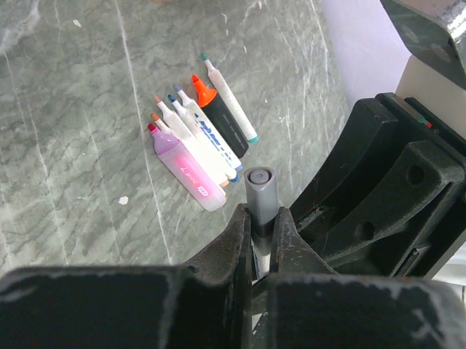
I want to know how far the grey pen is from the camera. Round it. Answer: 12 cm.
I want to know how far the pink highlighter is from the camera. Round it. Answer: 26 cm.
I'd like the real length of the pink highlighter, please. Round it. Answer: 10 cm.
